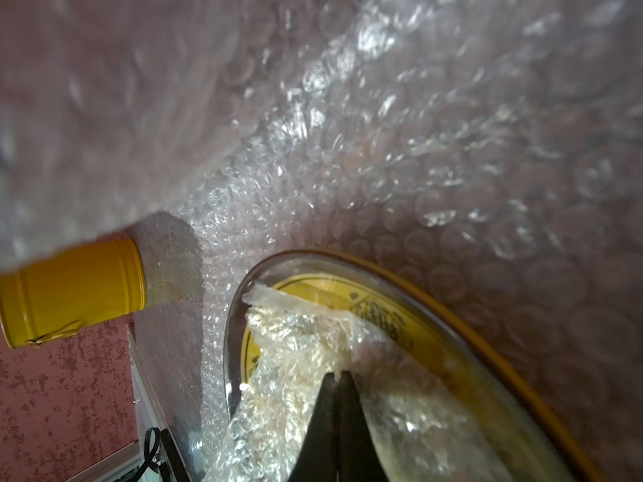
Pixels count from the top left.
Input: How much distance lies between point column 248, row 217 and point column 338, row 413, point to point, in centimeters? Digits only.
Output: 9.2
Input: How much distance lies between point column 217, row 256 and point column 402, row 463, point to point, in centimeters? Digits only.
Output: 13.8
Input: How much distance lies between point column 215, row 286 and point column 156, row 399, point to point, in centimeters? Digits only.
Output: 33.5
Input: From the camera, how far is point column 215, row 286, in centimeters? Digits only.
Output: 18.3
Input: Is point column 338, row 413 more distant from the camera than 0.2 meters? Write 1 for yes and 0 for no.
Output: 0
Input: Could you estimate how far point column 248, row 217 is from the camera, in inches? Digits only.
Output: 5.4
